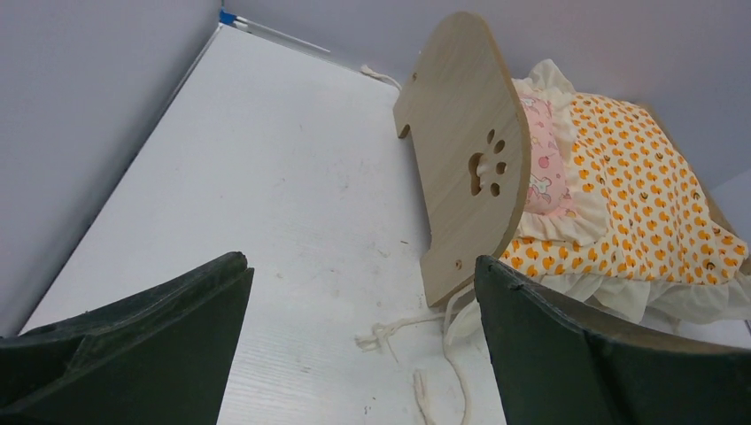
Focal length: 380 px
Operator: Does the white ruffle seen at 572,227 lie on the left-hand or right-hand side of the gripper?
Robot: Easy: right.
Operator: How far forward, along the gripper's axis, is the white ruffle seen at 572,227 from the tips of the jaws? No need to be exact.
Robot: The white ruffle seen at 572,227 is 0.20 m ahead.
